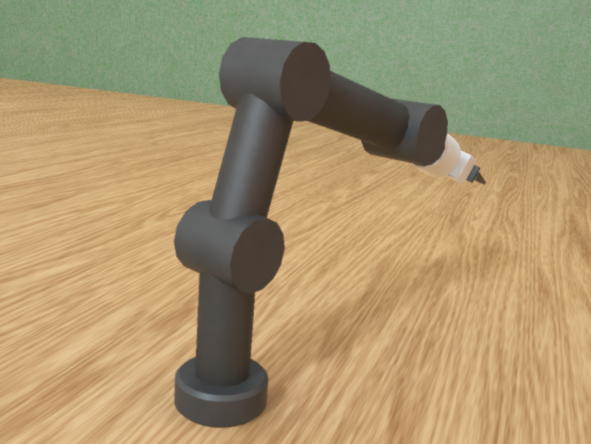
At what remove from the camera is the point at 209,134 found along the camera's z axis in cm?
244.9

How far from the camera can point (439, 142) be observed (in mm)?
753

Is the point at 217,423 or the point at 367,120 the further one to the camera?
the point at 367,120

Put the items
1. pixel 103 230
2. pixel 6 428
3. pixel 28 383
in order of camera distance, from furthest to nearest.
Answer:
1. pixel 103 230
2. pixel 28 383
3. pixel 6 428

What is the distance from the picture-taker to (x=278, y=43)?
0.569 m

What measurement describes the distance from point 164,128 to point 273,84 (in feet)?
6.711

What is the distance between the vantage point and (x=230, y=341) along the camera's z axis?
603mm

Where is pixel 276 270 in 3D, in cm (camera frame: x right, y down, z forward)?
(-1.8, 4.6, 60.5)

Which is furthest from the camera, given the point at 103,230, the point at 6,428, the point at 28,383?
the point at 103,230

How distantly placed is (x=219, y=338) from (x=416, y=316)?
1.287 ft

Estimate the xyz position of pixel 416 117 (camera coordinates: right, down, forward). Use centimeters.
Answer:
(13.7, -11.7, 71.5)

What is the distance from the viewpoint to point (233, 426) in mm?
612

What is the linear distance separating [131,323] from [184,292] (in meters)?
0.123

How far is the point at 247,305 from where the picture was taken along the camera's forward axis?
603 millimetres

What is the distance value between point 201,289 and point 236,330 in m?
0.051

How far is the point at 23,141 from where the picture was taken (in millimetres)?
1975

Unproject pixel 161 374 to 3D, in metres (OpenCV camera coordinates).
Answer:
(-0.148, 0.167, 0.696)

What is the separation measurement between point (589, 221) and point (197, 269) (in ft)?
4.158

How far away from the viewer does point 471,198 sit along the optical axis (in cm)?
171.3

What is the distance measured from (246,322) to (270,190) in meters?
0.129

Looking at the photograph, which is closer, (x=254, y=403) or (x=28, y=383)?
(x=254, y=403)

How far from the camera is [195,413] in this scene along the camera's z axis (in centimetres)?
60.5

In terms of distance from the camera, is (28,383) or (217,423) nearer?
(217,423)
